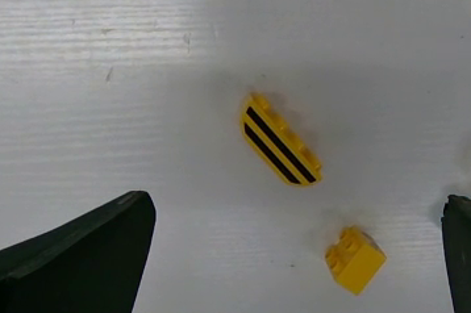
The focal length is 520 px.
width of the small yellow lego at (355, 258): 3.2 cm.
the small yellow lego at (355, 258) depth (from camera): 32.1 cm.
